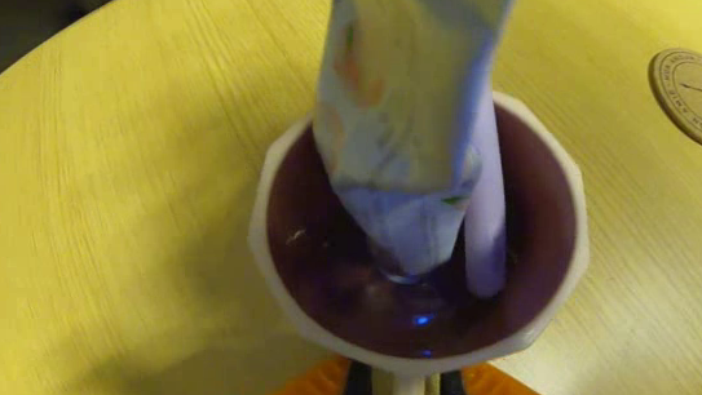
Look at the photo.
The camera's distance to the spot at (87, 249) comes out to 7.5 in.
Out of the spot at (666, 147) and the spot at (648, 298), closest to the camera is the spot at (648, 298).
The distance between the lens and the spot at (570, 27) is 8.7 in.
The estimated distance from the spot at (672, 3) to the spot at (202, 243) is 15.6 in.
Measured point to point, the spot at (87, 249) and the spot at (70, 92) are 5.2 in apart.
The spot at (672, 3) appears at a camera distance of 9.0 in.
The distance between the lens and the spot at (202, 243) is 7.5 in.
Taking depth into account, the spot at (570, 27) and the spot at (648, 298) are 7.7 in apart.
